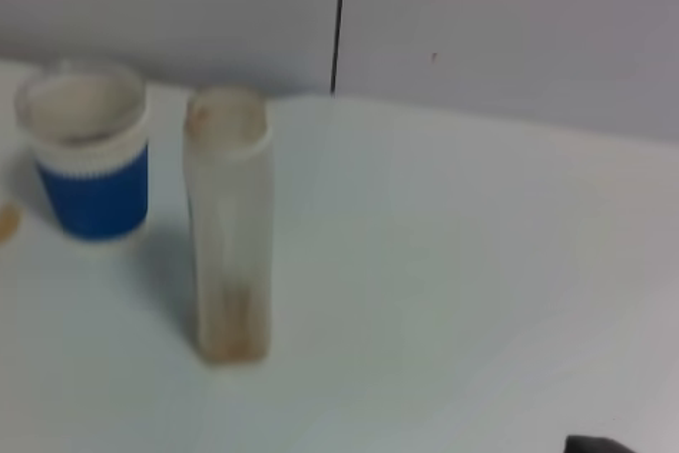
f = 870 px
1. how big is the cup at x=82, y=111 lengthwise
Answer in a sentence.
The overall length of the cup at x=82, y=111 works out to 4.1 in.
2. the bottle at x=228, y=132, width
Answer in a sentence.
The real-world width of the bottle at x=228, y=132 is close to 1.6 in.
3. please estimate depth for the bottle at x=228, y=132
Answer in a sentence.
The bottle at x=228, y=132 has a depth from the camera of 15.3 in.
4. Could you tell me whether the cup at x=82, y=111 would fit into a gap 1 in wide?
no
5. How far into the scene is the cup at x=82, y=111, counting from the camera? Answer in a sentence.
The cup at x=82, y=111 is at a depth of 20.1 in.
